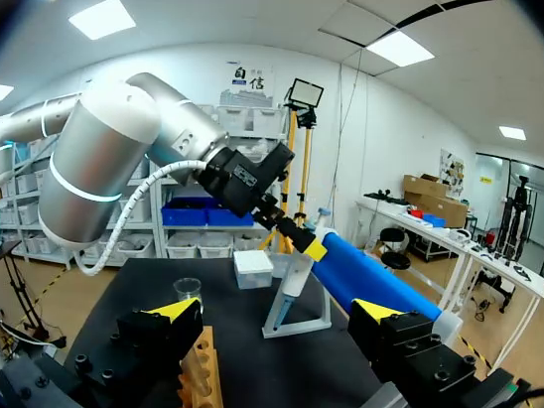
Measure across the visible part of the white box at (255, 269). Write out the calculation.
Real span ≈ 10.6 cm
Opposite edges: (235, 271), (272, 268)
Apparent span = √((272 − 235)² + (271 − 268)²) = 37 px
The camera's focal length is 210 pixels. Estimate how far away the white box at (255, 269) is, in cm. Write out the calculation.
Depth = focal length × real span / apparent span = 210 × 10.6 / 37 = 60.2 cm
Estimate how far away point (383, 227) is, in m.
2.878
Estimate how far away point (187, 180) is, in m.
0.244
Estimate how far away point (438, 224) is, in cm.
156.1
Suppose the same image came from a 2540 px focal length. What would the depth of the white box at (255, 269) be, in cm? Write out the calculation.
Depth = focal length × real span / apparent span = 2540 × 10.6 / 37 = 727.7 cm
